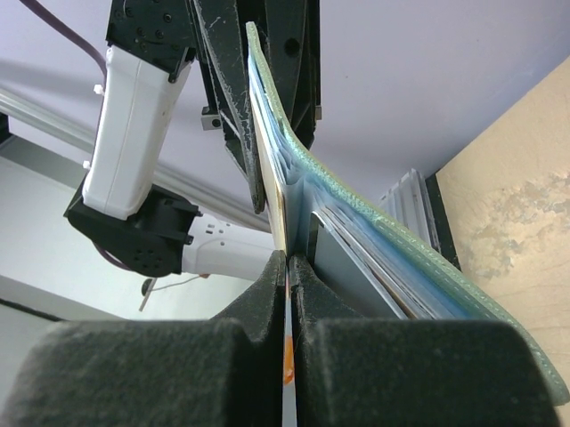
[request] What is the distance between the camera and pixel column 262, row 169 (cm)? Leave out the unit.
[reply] 16.5
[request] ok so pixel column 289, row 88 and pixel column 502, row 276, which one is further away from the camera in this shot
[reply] pixel column 502, row 276
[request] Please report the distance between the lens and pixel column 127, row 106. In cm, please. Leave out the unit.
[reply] 30.0
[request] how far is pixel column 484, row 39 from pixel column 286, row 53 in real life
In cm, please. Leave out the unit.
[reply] 46.4
